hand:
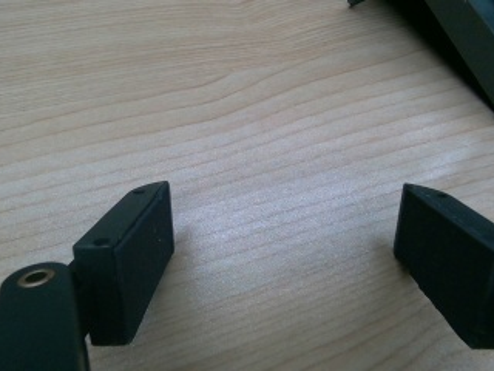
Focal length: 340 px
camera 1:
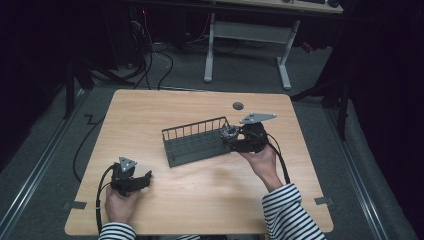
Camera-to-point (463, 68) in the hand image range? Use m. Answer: Depth: 0.145 meters.
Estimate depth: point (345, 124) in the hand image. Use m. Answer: I'd estimate 0.132 meters.
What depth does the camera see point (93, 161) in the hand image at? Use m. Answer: Depth: 0.125 meters.
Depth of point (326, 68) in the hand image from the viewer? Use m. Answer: It's roughly 0.146 meters from the lens.
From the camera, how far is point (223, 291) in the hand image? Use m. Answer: 0.103 meters.
